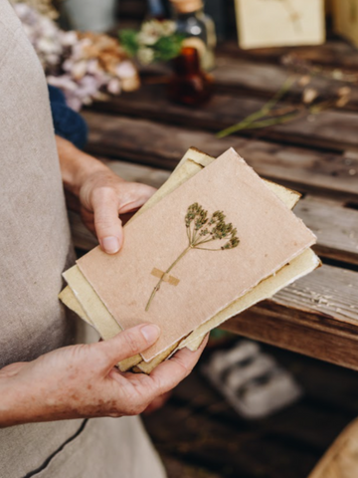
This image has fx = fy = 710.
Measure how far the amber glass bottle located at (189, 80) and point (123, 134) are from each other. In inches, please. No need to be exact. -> about 5 in
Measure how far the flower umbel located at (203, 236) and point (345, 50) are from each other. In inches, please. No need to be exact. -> about 21 in
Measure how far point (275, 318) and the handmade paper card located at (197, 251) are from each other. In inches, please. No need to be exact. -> about 5 in
